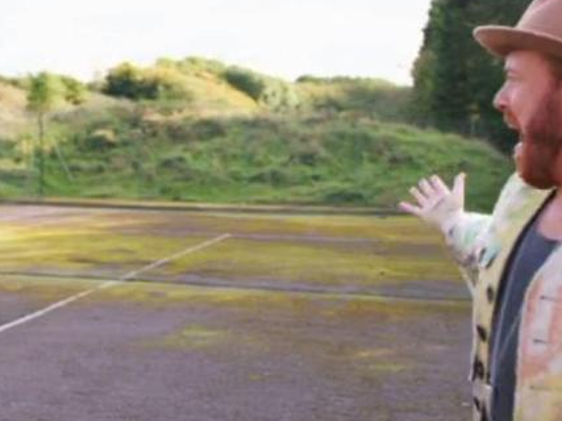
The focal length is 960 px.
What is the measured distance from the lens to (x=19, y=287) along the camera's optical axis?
39.4 feet

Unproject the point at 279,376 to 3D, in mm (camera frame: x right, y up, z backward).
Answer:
(-11, -1293, -7388)

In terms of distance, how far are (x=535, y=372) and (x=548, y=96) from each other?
0.46 meters

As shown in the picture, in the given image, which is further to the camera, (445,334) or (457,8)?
(457,8)

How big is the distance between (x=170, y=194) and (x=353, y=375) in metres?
27.7

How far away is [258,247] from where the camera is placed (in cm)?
1842

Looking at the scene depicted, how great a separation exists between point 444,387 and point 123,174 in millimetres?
31394

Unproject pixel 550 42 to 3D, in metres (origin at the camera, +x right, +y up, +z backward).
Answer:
(0.43, 0.27, -1.58)

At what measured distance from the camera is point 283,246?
18.7 meters

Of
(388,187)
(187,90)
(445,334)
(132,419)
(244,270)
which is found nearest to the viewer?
(132,419)

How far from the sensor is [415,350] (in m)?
8.61

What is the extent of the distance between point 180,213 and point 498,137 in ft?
41.9

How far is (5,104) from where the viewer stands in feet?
178

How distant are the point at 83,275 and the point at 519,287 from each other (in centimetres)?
1226

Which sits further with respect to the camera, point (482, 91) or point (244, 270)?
point (482, 91)

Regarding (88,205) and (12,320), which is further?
(88,205)

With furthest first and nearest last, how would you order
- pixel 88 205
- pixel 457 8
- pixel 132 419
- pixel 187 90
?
pixel 187 90 > pixel 457 8 > pixel 88 205 > pixel 132 419

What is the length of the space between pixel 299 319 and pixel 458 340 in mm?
1817

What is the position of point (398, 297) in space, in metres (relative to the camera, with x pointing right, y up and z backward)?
(1.44, -1.08, -11.84)

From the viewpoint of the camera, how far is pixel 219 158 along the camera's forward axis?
37769 mm

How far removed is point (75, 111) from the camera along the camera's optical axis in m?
42.7

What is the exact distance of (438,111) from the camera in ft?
133

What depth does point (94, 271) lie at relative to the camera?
14.1 meters
